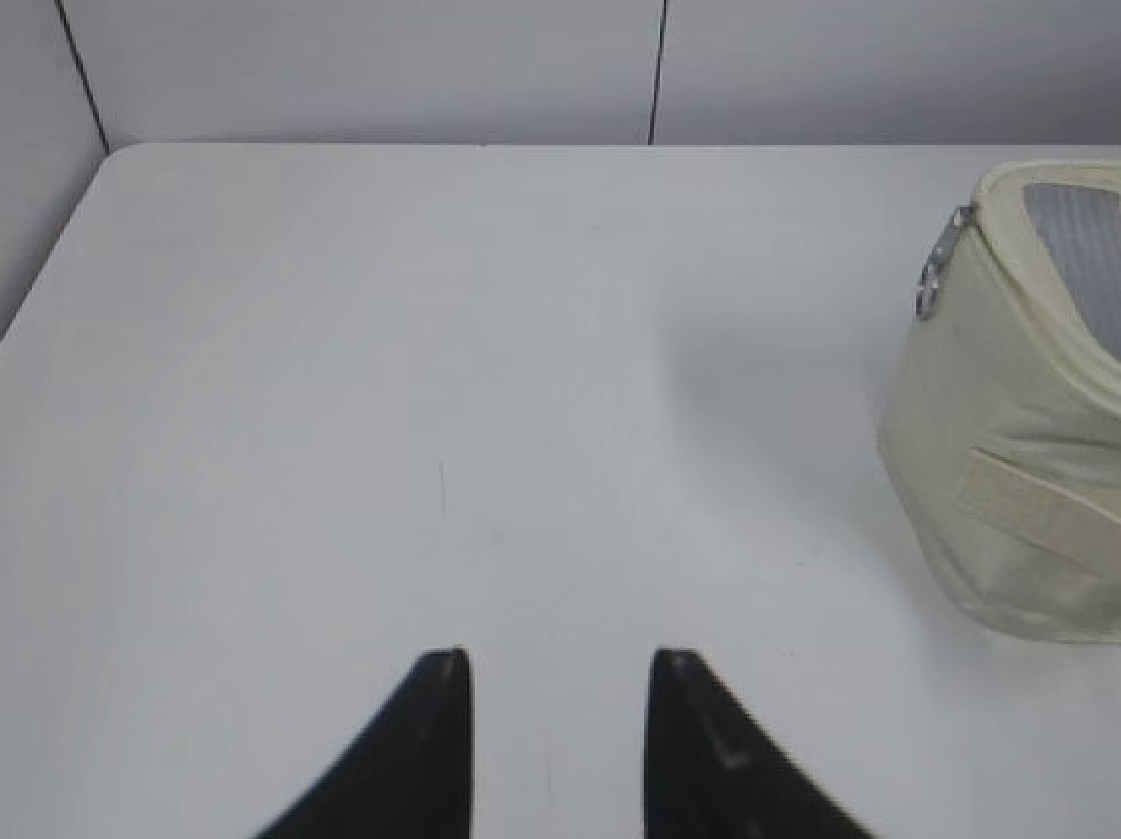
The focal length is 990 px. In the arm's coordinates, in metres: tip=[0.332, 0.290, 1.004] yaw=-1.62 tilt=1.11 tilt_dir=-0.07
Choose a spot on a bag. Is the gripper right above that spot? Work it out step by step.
Bag: at (1029, 433)
Where the gripper would land: below the image
Offset right in the image ≈ 0.188 m
Offset up in the image ≈ 0.201 m
Image right, in the arm's axes = (cos(yaw), sin(yaw)) = (cos(-1.62), sin(-1.62)) = (-0.049, -0.999)
Image up, in the arm's axes = (-sin(yaw), cos(yaw)) = (0.999, -0.049)
Move = offset right * image right + offset up * image up = 0.188 * (-0.049, -0.999) + 0.201 * (0.999, -0.049) = (0.192, -0.198) m
Target = tip + move = (0.332, 0.290) + (0.192, -0.198) = (0.524, 0.092) m
Length of the move = sqrt(0.192^2 + (-0.198)^2) = 0.276 m
Lined up (within 0.02 m)? 0.276 >= 0.02, so no
